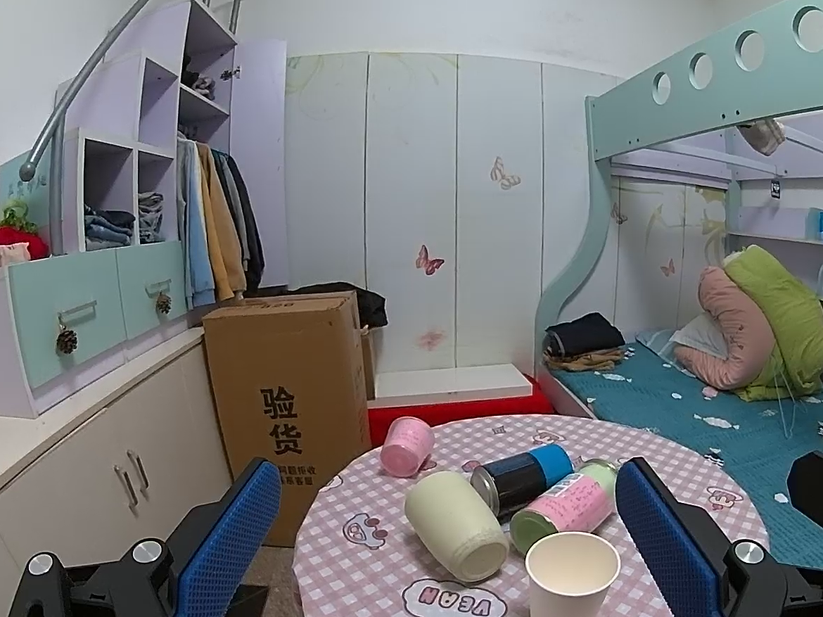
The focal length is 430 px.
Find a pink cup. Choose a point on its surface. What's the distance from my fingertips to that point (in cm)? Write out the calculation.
Where the fingertips would meet: at (447, 452), depth: about 13.1 cm
Pink cup: at (407, 447), depth: about 56.0 cm
Ahead = object depth - fingertip depth = 56.0 - 13.1 = 42.9 cm
Right of the fingertips: about -5.4 cm
Down from the fingertips: about 10.8 cm
Distance = sqrt(ahead^2 + right^2 + down^2) = sqrt(42.9^2 + (-5.4)^2 + 10.8^2) = 44.6 cm
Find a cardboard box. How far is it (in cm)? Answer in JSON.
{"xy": [286, 407], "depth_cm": 119.5}
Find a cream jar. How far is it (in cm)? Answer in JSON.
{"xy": [458, 531], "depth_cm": 36.8}
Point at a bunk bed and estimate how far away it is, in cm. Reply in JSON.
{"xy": [764, 422], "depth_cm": 115.7}
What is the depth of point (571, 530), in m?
0.374
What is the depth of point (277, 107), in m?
1.541
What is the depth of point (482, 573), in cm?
36.6
